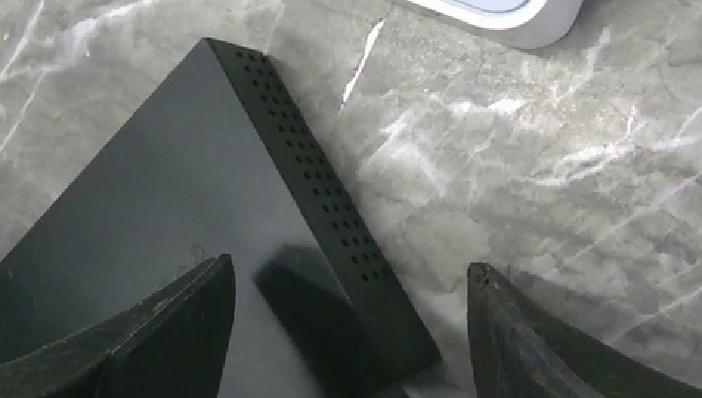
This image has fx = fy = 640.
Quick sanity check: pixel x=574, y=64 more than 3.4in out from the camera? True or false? True
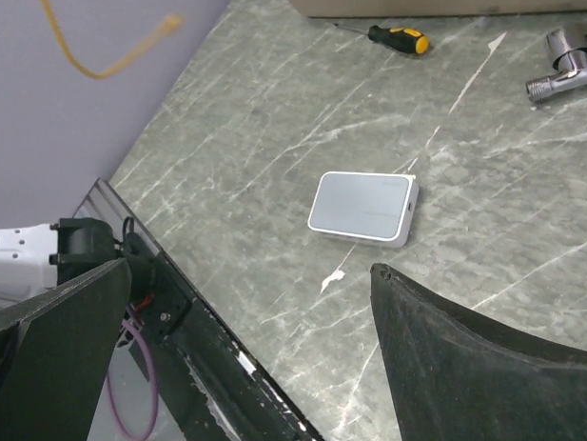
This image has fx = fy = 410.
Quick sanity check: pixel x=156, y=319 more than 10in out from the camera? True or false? True
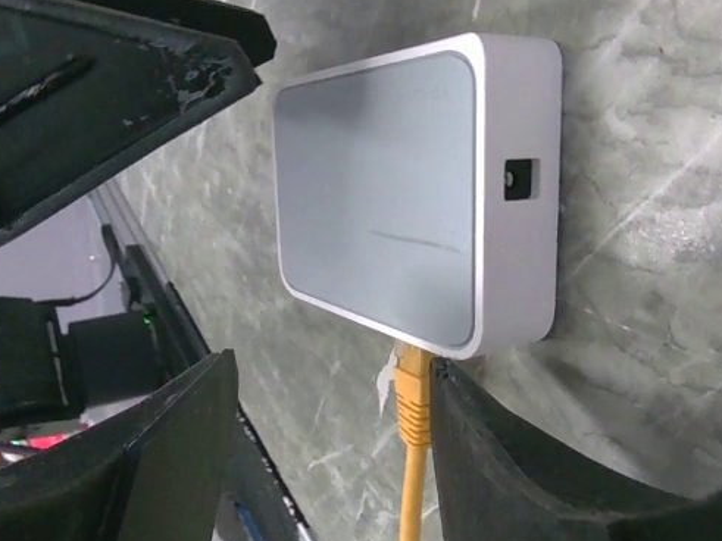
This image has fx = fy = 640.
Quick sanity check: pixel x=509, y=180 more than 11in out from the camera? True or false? False
